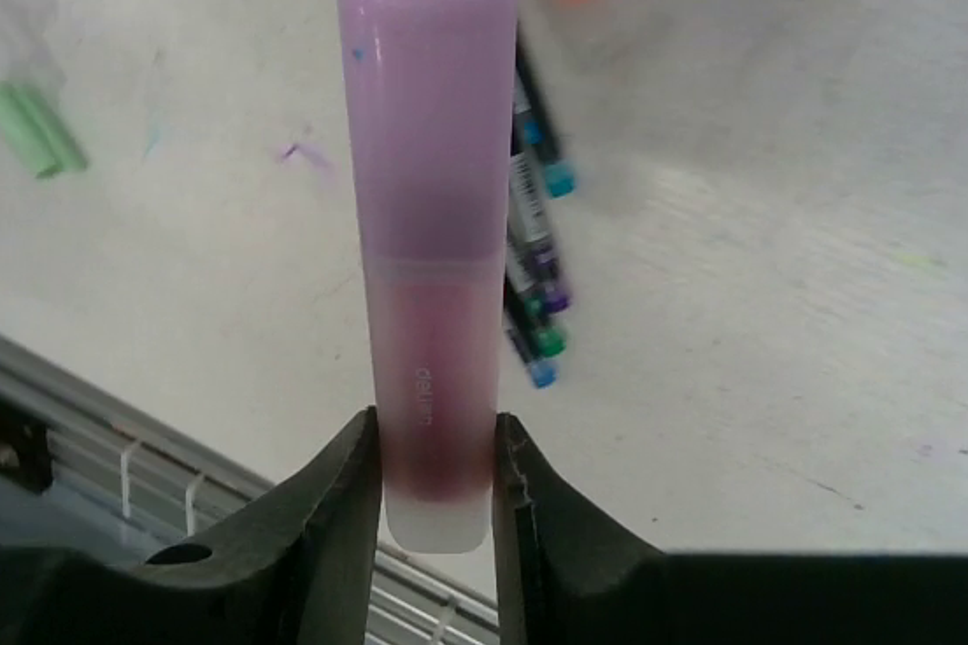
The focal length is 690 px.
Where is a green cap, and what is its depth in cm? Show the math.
Position in the image: (32, 125)
Edges: (10, 145), (55, 112)
Span in pixels = √((55 - 10)² + (145 - 112)²) = 56 px
Real span ≈ 2.4 cm
Distance from the camera = focal length · real span / span in pixels = 690 · 2.4 / 56 = 29.6 cm
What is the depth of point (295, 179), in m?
0.27
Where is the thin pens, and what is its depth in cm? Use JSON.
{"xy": [540, 256], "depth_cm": 23.9}
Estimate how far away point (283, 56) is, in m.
0.24
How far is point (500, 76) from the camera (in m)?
0.09
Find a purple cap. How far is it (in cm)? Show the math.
Position in the image: (428, 93)
Edges: (348, 107), (511, 107)
Span in pixels = 511 - 348 = 163 px
Real span ≈ 2.3 cm
Distance from the camera = focal length · real span / span in pixels = 690 · 2.3 / 163 = 9.7 cm
